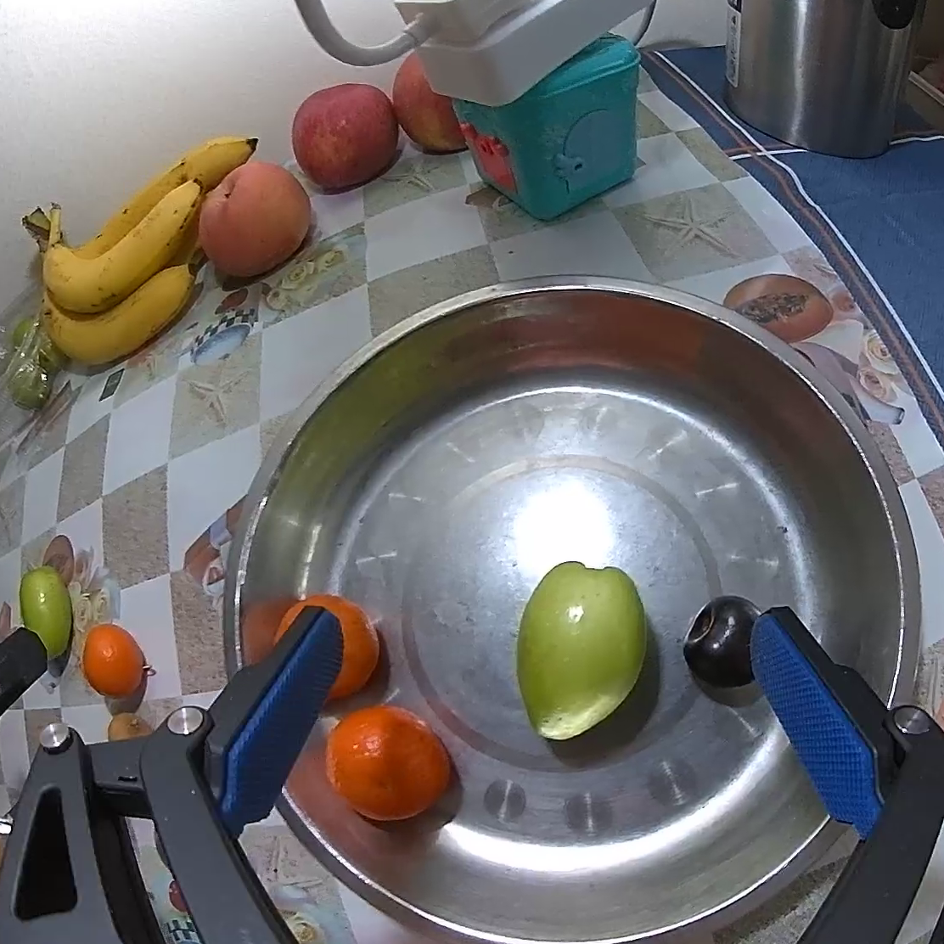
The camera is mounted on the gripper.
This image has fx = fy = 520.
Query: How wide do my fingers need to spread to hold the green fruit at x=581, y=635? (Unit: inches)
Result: Roughly 1.4 in.
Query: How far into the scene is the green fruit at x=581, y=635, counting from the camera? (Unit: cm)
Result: 13.8 cm, roughly.
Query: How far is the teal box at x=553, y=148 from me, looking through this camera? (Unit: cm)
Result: It's about 20.8 cm away.
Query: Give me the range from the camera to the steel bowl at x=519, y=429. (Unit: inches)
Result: It's about 8.0 in away.
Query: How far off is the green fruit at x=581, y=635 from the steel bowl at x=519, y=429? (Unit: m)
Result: I get 0.092 m.
